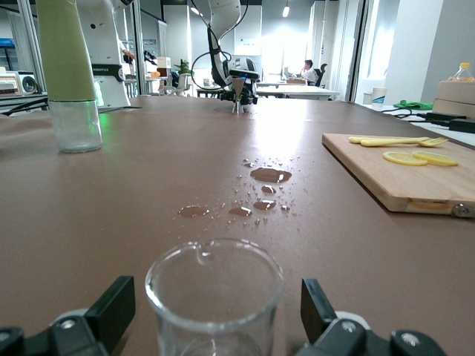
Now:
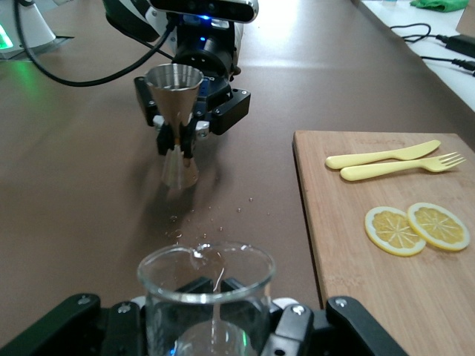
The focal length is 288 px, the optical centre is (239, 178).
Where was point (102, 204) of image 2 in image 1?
[191, 155]
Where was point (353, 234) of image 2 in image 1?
[376, 159]
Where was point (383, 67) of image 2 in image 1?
[380, 123]
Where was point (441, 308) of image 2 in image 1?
[444, 178]
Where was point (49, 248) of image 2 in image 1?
[160, 166]
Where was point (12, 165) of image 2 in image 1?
[119, 143]
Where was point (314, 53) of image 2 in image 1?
[326, 117]
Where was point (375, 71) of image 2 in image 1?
[374, 124]
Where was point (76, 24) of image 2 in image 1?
[140, 104]
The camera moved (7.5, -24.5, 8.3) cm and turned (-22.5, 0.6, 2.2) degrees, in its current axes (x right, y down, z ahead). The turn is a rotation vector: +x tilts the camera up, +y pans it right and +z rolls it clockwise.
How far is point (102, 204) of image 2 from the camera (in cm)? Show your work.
Same point in image 1: (191, 155)
Lens distortion: small
With the camera's turn undone = (191, 155) rotated by (22.5, -0.6, -2.2) degrees = (179, 33)
Shift in y = 33 - 204 = -171 px
Pixels from centre = 33 - 178 = -145 px
Depth = (focal length * move down - pixels from centre * move ahead) / shift = (288 * (-24.5) - (-145) * 8.3) / (-171) = (-7056 - (-1203.5)) / (-171) = -5852.5 / (-171) = 34.2 cm
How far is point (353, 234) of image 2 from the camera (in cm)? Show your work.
Same point in image 1: (376, 159)
Lens distortion: small
With the camera's turn undone = (376, 159) rotated by (22.5, -0.6, -2.2) degrees = (385, 30)
Shift in y = 30 - 234 = -204 px
Pixels from centre = 30 - 178 = -148 px
Depth = (focal length * move down - pixels from centre * move ahead) / shift = (288 * (-24.5) - (-148) * 8.3) / (-204) = (-7056 - (-1228.4)) / (-204) = -5827.6 / (-204) = 28.6 cm
